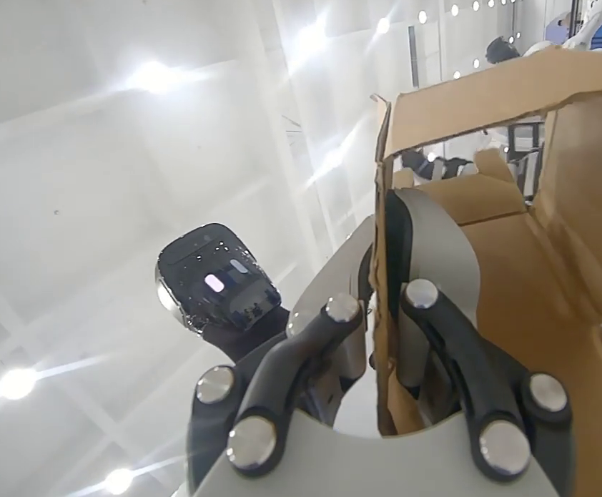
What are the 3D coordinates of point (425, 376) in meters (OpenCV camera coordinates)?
(0.033, 0.033, 0.087)

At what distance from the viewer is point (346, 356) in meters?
0.090

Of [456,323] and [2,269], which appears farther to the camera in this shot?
[2,269]

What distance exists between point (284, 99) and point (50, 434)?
445.6 cm

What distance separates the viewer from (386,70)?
5358 millimetres

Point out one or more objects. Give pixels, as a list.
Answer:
- carton [584,194]

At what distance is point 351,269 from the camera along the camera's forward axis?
0.103m

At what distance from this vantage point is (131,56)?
3.579 metres

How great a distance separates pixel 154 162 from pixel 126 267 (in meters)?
1.125

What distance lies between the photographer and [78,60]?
335.9 cm

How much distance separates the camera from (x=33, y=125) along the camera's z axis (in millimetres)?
3288

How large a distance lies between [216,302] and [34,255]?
3.648 metres

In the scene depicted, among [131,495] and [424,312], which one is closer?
[424,312]

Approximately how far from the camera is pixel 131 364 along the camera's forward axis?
13.351 feet

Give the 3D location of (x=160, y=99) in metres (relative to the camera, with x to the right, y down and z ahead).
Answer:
(-1.461, -1.565, 3.791)

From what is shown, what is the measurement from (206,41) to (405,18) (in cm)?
361.8

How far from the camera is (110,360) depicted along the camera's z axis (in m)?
3.958

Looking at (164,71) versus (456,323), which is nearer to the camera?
(456,323)
